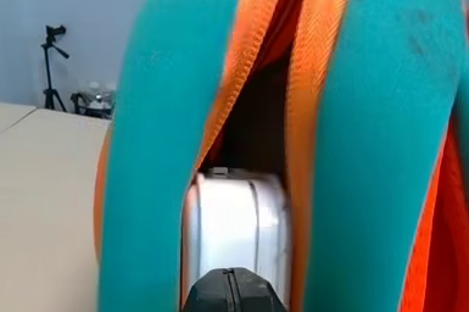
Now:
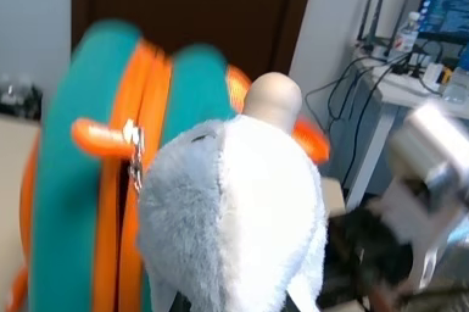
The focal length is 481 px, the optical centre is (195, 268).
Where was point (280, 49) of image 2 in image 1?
hidden
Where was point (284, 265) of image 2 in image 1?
moved
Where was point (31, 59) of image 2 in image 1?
[118, 64]
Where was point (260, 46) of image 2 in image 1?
hidden
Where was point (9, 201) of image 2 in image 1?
[91, 208]
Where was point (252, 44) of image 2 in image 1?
hidden
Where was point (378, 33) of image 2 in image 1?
out of view
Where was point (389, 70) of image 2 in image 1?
out of view
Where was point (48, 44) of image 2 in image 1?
hidden
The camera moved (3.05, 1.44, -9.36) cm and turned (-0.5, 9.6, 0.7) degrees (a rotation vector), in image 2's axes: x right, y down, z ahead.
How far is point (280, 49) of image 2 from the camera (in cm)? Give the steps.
Same point in image 1: hidden, so can't triangulate
Estimated depth ≈ 213.9 cm
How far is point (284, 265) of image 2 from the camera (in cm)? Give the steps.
Same point in image 1: it moved, so can't triangulate
Estimated depth ≈ 9.7 cm
